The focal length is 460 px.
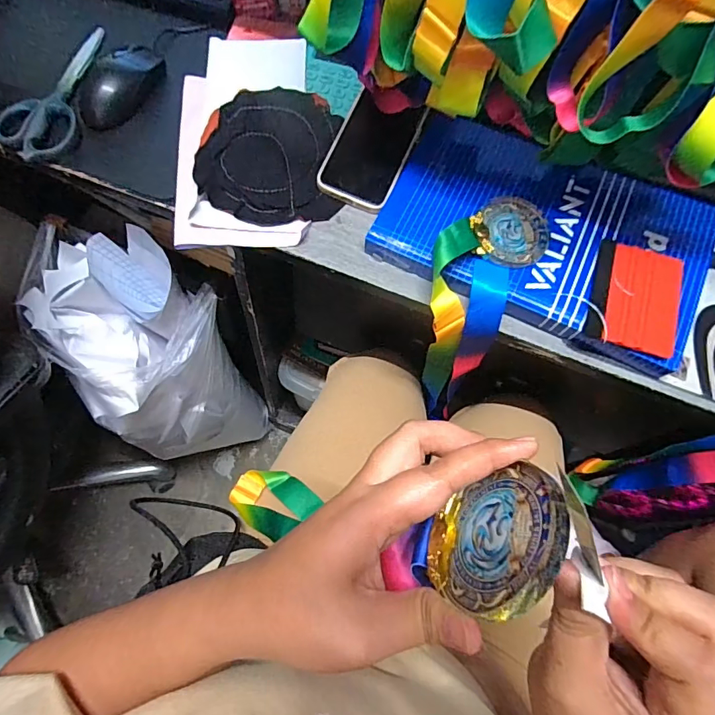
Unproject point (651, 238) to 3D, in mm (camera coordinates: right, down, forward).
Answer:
(267, -106, 453)

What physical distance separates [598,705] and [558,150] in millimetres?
396

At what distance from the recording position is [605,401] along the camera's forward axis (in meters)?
0.647

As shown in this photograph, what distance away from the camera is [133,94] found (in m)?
0.491

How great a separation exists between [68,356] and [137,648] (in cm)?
44.8

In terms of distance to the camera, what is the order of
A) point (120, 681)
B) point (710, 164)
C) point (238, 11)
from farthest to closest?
point (238, 11) → point (710, 164) → point (120, 681)

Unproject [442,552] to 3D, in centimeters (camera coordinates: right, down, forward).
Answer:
(3.9, 9.2, 21.1)

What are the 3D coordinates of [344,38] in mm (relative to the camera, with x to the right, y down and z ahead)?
(-11, -225, 346)

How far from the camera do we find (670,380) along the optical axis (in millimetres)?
423

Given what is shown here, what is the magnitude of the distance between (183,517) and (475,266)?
854mm

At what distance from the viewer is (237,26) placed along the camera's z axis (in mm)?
552

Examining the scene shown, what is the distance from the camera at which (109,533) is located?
36.92 inches

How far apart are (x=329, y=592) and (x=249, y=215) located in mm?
370

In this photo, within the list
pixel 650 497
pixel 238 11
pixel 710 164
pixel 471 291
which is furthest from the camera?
pixel 650 497

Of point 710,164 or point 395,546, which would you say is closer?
point 395,546

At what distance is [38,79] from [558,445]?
747 mm

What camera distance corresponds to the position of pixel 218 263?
586mm

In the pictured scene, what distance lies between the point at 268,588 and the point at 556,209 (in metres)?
0.424

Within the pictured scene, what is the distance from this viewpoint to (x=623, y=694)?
0.626ft

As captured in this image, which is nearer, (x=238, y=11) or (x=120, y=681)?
(x=120, y=681)

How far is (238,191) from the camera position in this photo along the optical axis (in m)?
0.456

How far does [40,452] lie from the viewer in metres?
0.547

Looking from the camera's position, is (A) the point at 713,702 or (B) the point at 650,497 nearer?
(A) the point at 713,702
